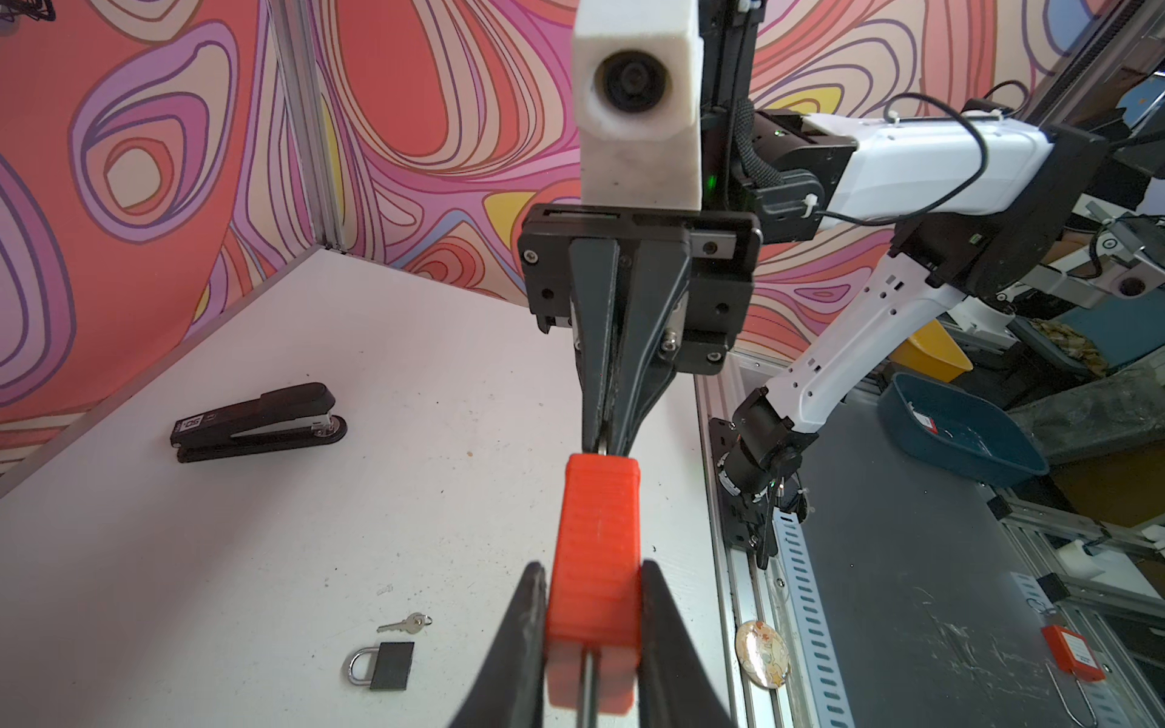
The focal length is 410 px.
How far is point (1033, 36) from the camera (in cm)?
50.2
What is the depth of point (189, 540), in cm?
38.6
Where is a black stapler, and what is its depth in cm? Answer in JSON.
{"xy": [285, 420], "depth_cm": 47.7}
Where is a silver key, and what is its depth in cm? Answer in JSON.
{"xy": [414, 623], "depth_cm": 38.2}
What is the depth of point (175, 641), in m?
0.335
